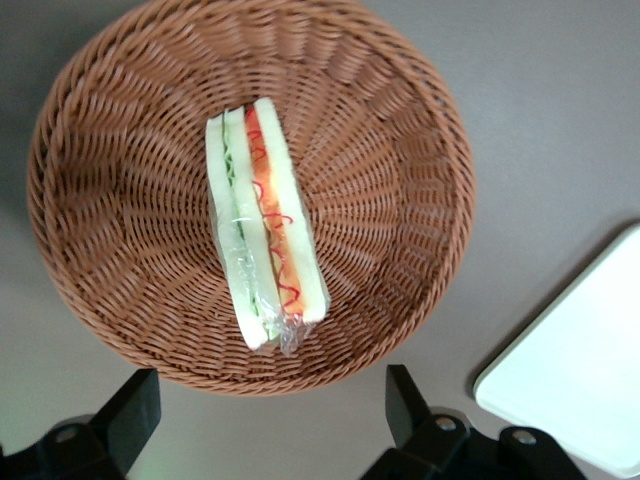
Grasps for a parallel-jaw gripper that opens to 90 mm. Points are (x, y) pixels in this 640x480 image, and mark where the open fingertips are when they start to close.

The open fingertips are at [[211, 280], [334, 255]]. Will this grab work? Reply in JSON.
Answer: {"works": true}

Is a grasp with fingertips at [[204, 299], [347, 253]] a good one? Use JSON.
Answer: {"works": true}

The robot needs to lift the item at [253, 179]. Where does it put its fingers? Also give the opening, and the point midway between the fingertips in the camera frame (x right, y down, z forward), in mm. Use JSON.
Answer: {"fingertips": [[200, 278], [345, 254]], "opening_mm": 86, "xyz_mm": [-28, 12, 227]}

